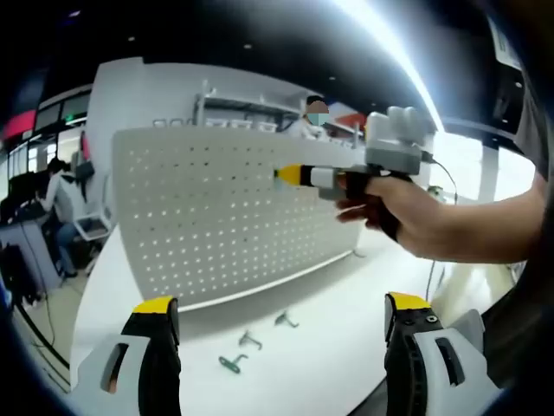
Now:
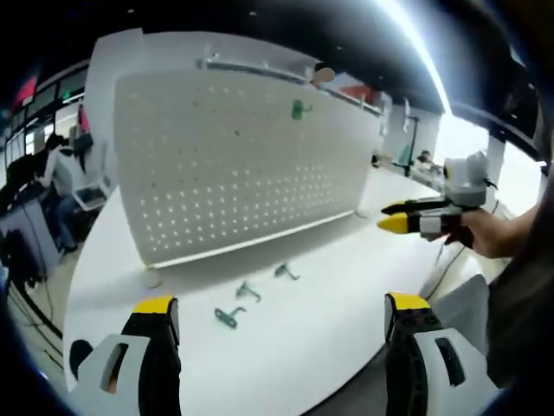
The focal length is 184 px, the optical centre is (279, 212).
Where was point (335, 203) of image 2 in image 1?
[333, 246]
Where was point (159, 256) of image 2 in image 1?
hidden
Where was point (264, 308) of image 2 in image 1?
[266, 356]
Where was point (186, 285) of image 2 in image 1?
[188, 332]
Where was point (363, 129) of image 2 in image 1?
hidden
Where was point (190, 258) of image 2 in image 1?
[192, 307]
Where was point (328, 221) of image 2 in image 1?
[326, 264]
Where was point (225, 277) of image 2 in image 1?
[227, 326]
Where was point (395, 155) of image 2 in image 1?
hidden
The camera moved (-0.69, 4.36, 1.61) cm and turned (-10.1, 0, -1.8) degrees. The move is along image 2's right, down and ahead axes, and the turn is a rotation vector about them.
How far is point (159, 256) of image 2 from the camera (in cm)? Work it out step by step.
Same point in image 1: hidden, so can't triangulate
Depth ≈ 31.1 cm
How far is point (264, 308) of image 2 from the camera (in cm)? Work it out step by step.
Same point in image 1: (266, 356)
Lens distortion: too large to triangulate
Depth ≈ 28.2 cm
